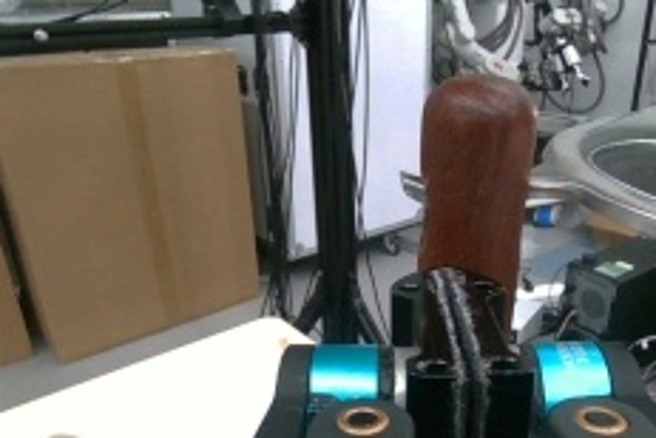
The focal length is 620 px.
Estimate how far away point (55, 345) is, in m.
1.927
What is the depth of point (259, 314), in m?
2.295
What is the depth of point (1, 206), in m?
1.859
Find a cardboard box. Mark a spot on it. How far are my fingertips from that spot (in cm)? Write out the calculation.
Where the fingertips would meet: at (427, 344), depth ~ 11.2 cm
Cardboard box: at (112, 126), depth ~ 183.4 cm
Forward = object depth - fingertip depth = 183.4 - 11.2 = 172.2 cm
Right of the fingertips ~ -80.1 cm
Down from the fingertips ~ -52.1 cm
Distance = sqrt(forward**2 + right**2 + down**2) = sqrt(172.2**2 + (-80.1)**2 + (-52.1)**2) = 196.9 cm
